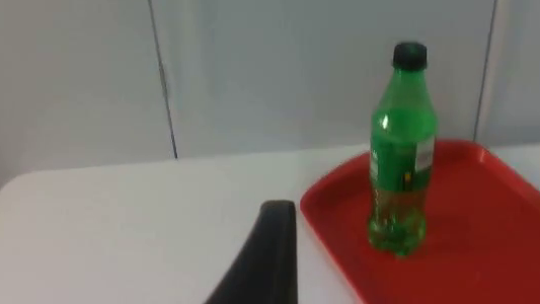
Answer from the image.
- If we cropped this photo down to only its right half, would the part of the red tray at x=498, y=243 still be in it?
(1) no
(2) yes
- (2)
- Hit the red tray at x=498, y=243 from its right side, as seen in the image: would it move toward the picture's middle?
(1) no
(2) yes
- (2)
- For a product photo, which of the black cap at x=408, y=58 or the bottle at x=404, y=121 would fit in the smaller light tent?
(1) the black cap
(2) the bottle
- (1)
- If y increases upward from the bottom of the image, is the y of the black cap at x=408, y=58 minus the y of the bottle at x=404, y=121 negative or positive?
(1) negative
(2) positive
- (2)
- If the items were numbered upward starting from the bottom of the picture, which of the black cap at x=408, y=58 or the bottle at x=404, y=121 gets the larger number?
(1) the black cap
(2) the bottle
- (1)
